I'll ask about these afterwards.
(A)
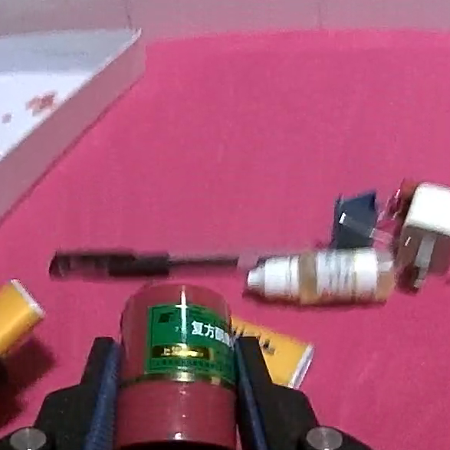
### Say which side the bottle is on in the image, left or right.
Right.

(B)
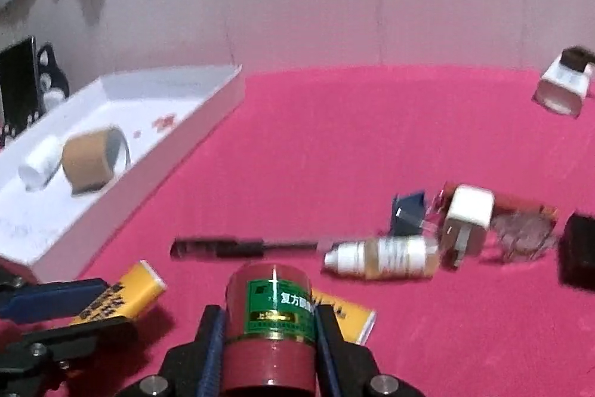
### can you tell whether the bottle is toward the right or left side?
Right.

